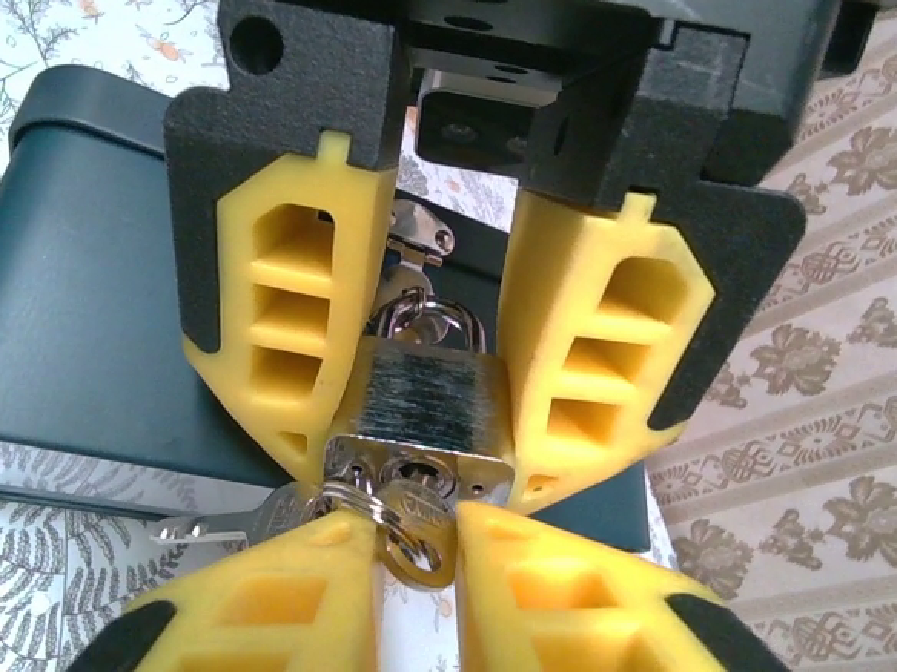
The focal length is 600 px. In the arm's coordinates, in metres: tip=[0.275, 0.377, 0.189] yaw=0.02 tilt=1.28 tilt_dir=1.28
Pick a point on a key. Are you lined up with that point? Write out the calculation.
Key: at (291, 504)
Where the gripper would land if lowered vertically: (417, 531)
Error right in the picture ≈ -0.011 m
Error up in the picture ≈ 0.007 m
Picture right, in the arm's axes = (cos(yaw), sin(yaw)) = (cos(0.02), sin(0.02)) = (1.000, 0.020)
Picture up, in the arm's axes = (-sin(yaw), cos(yaw)) = (-0.020, 1.000)
Move = error right * picture right + error up * picture up = -0.011 * (1.000, 0.020) + 0.007 * (-0.020, 1.000) = (-0.011, 0.007) m
Target = tip + move = (0.275, 0.377) + (-0.011, 0.007) = (0.264, 0.384) m
Length of the move = sqrt((-0.011)^2 + 0.007^2) = 0.013 m
Lined up (within 0.02 m)? 0.013 < 0.02, so yes
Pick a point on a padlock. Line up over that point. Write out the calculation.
Padlock: at (424, 415)
Where the gripper would land if lowered vertically: (417, 531)
Error right in the picture ≈ -0.006 m
Error up in the picture ≈ 0.015 m
Picture right, in the arm's axes = (cos(yaw), sin(yaw)) = (cos(0.02), sin(0.02)) = (1.000, 0.020)
Picture up, in the arm's axes = (-sin(yaw), cos(yaw)) = (-0.020, 1.000)
Move = error right * picture right + error up * picture up = -0.006 * (1.000, 0.020) + 0.015 * (-0.020, 1.000) = (-0.006, 0.015) m
Target = tip + move = (0.275, 0.377) + (-0.006, 0.015) = (0.269, 0.392) m
Length of the move = sqrt((-0.006)^2 + 0.015^2) = 0.016 m
Lined up before moving (within 0.02 m)? 0.016 < 0.02, so yes
